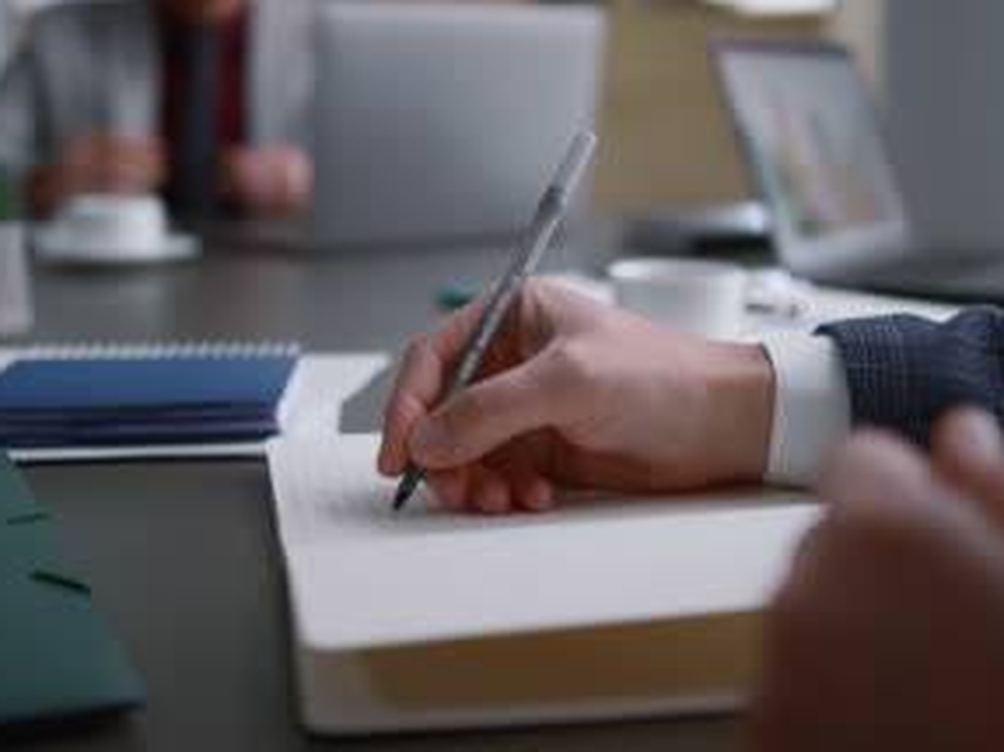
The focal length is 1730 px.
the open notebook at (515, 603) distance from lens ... 49.5 centimetres.
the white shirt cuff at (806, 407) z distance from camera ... 63.9 centimetres.
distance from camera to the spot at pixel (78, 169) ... 148.7 centimetres.
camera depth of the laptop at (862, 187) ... 119.5 centimetres.
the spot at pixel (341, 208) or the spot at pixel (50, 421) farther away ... The spot at pixel (341, 208).
